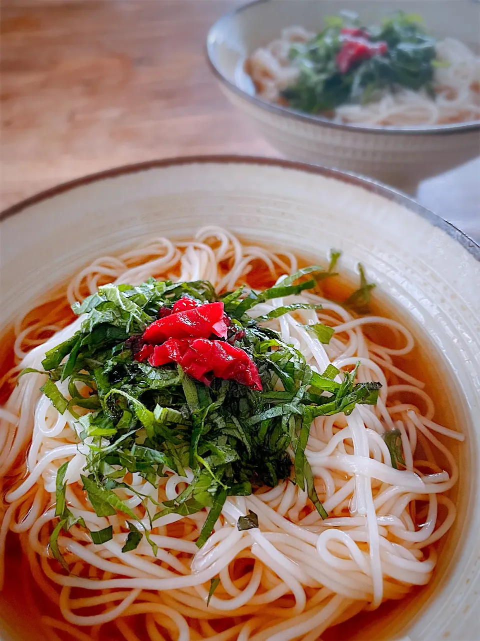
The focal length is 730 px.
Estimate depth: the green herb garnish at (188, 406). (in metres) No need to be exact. The green herb garnish at (188, 406) sits about 0.20 metres away.
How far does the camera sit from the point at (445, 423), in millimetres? It's about 226 millimetres away.
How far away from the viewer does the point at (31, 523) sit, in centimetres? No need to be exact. Depth: 21 centimetres.
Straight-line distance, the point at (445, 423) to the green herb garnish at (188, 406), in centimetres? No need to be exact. Just about 8 centimetres.
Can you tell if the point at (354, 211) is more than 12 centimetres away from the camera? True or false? true
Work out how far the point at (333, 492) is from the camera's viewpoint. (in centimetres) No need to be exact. Approximately 21 centimetres.
